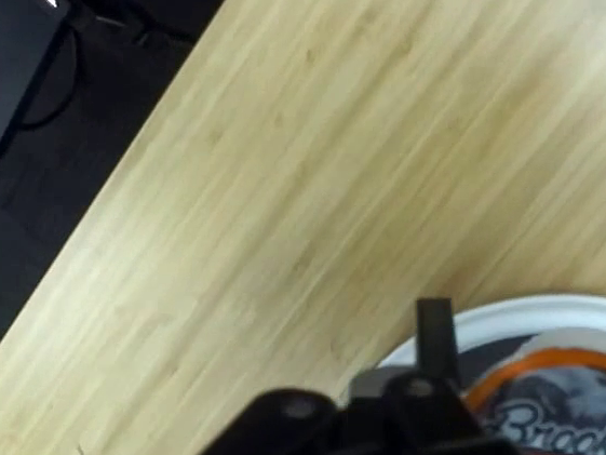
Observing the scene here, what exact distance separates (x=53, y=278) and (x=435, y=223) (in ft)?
0.82

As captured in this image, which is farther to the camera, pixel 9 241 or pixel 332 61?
pixel 9 241

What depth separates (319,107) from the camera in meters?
0.47

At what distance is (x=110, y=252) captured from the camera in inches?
20.48

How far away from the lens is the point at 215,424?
0.51 metres

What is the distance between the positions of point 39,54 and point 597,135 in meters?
0.41

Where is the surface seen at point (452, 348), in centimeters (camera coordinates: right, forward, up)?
(2.6, 13.8, -2.2)

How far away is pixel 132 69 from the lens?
4.854 feet

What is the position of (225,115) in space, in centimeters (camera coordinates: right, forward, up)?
(-4.5, 48.6, 6.7)

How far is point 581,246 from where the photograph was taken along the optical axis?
0.43 metres

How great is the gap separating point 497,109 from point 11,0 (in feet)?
1.23

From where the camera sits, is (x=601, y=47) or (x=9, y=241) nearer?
(x=601, y=47)

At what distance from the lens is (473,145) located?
441 mm

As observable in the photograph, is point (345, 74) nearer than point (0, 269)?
Yes

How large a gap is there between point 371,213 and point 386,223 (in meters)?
0.01

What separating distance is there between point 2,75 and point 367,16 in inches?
12.12

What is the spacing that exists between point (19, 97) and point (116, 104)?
0.90 metres

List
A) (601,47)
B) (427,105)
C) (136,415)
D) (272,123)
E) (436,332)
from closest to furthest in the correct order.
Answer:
(436,332) → (601,47) → (427,105) → (272,123) → (136,415)

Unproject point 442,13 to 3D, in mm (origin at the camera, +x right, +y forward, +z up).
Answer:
(78, 437, 119)

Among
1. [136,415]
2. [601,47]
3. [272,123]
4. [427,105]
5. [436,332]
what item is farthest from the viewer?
[136,415]

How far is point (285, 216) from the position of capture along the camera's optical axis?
482 millimetres

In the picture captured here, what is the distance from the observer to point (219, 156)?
49.0 cm

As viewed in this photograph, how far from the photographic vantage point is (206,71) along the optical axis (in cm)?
48.7
